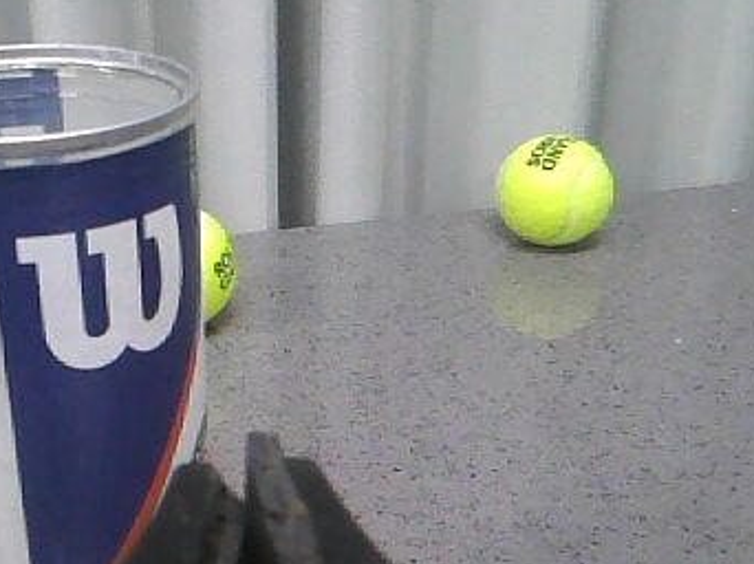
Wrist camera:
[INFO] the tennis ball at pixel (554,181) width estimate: 6.4 centimetres
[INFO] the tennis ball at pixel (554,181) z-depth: 62.4 centimetres
